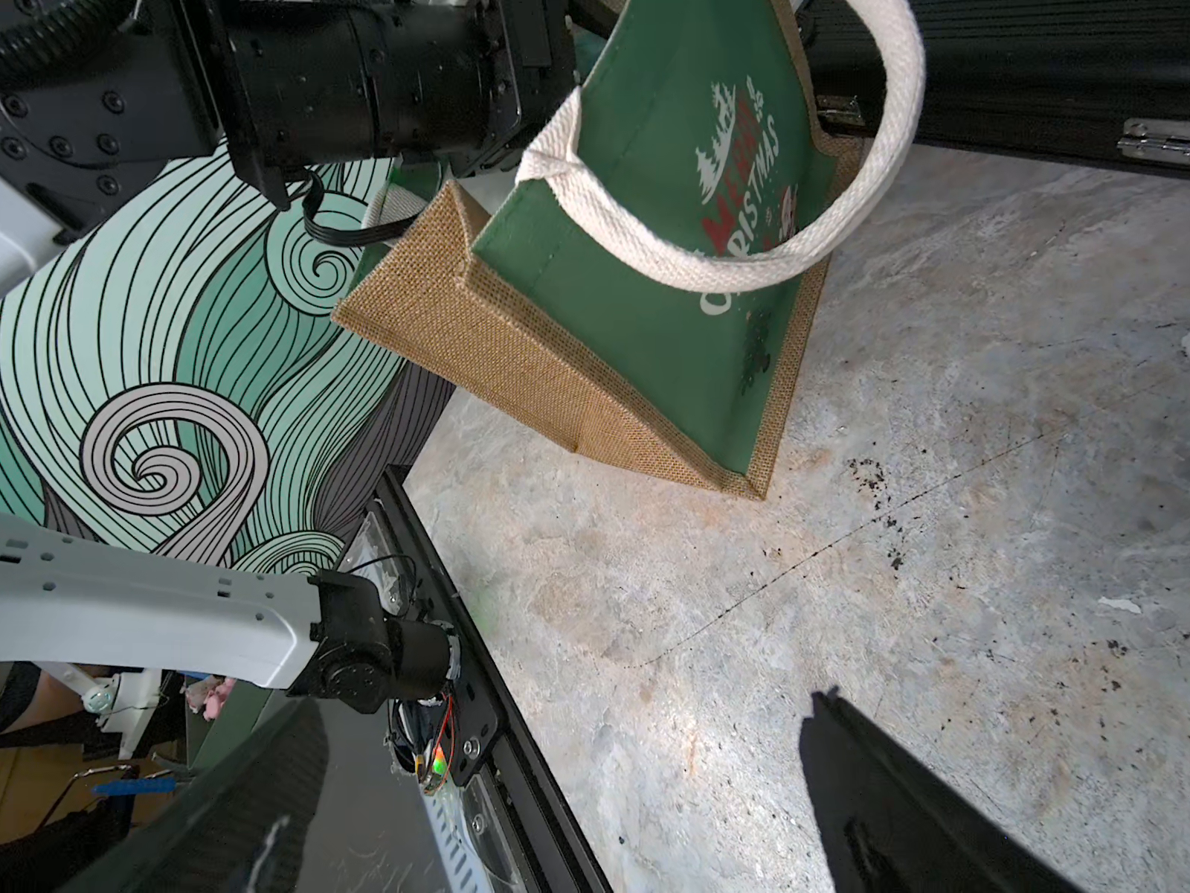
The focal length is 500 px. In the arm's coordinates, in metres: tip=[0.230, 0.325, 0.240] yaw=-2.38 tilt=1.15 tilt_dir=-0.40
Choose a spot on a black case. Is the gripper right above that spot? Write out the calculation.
Black case: pixel (1080, 82)
Where the gripper would land: (875, 748)
Error right in the picture ≈ 0.171 m
Error up in the picture ≈ 0.246 m
Picture right, in the arm's axes = (cos(yaw), sin(yaw)) = (cos(-2.38), sin(-2.38)) = (-0.724, -0.690)
Picture up, in the arm's axes = (-sin(yaw), cos(yaw)) = (0.690, -0.724)
Move = error right × picture right + error up × picture up = 0.171 × (-0.724, -0.690) + 0.246 × (0.690, -0.724) = (0.046, -0.296) m
Goal = tip + move = (0.230, 0.325) + (0.046, -0.296) = (0.276, 0.029) m
Length of the move = √(0.046² + (-0.296)²) = 0.300 m
Lined up (within 0.02 m)? 0.300 ≥ 0.02, so no
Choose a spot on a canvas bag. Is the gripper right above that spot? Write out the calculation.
Canvas bag: pixel (619, 311)
Where the gripper would land: (875, 748)
Error right in the picture ≈ -0.020 m
Error up in the picture ≈ 0.161 m
Picture right, in the arm's axes = (cos(yaw), sin(yaw)) = (cos(-2.38), sin(-2.38)) = (-0.724, -0.690)
Picture up, in the arm's axes = (-sin(yaw), cos(yaw)) = (0.690, -0.724)
Move = error right × picture right + error up × picture up = -0.020 × (-0.724, -0.690) + 0.161 × (0.690, -0.724) = (0.126, -0.103) m
Goal = tip + move = (0.230, 0.325) + (0.126, -0.103) = (0.356, 0.222) m
Length of the move = √(0.126² + (-0.103)²) = 0.163 m
Lined up (within 0.02 m)? 0.163 ≥ 0.02, so no
